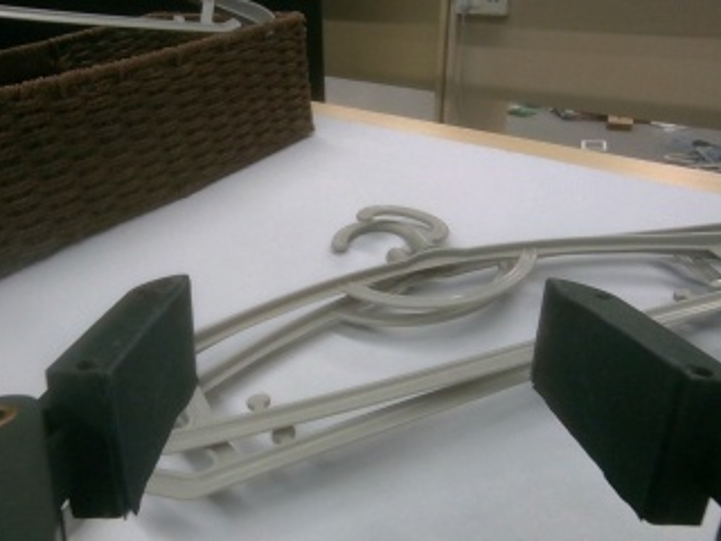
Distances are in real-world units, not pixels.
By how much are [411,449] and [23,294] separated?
0.915 feet

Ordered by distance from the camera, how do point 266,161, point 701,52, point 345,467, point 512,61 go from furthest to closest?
point 512,61, point 701,52, point 266,161, point 345,467

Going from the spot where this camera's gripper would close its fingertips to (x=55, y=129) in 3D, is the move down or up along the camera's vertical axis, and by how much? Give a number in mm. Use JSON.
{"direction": "up", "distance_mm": 107}

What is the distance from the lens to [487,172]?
44.5 centimetres

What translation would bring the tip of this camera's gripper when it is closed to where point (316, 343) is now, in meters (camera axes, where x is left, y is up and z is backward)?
(0.024, -0.034, -0.158)

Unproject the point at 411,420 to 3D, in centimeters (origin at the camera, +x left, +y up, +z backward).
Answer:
(-2.1, -6.5, -21.4)

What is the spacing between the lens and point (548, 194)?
40.3 centimetres

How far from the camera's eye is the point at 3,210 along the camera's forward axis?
31.8 centimetres

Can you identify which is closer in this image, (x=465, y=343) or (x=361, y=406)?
(x=361, y=406)

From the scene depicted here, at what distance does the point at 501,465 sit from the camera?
209 mm

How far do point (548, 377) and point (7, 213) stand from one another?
36.4 cm

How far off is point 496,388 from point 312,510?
9.5 cm

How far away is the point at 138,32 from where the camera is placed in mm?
580

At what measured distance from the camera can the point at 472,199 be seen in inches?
15.88

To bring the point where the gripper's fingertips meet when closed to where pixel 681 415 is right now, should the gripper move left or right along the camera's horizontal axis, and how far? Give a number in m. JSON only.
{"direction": "right", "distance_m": 0.045}

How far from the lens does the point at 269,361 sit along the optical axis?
0.853 feet

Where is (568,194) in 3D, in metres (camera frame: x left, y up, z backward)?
(-0.164, 0.060, -0.401)

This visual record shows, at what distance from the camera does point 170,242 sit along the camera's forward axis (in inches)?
14.43

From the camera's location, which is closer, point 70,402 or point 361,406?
point 70,402

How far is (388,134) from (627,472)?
19.30 inches

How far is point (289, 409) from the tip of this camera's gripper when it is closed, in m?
0.115

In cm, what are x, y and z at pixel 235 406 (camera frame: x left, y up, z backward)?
(6.2, -6.7, -23.6)

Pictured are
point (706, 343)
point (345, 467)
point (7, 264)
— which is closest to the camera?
point (345, 467)

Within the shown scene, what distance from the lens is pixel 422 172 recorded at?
449mm

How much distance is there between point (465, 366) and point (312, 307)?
10.9 centimetres

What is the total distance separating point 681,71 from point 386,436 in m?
1.689
